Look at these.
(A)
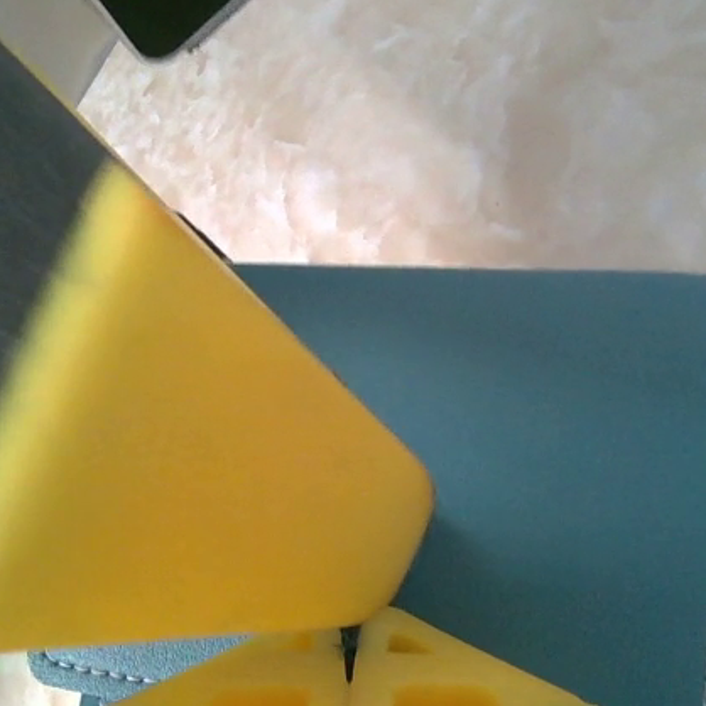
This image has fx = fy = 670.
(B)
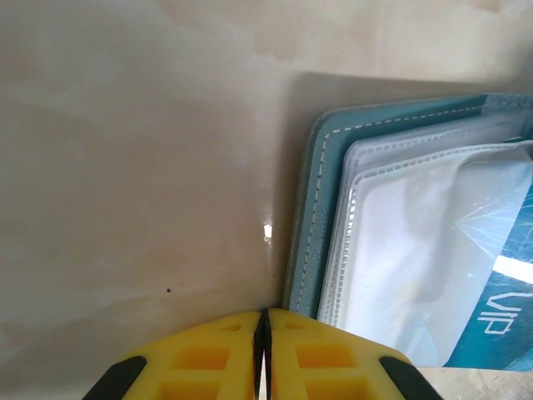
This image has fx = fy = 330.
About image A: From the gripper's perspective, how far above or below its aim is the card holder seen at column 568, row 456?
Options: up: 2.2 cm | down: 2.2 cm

up: 2.2 cm

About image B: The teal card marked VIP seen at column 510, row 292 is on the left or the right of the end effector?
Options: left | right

right

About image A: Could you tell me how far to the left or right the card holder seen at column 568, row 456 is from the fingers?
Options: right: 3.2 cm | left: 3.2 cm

right: 3.2 cm

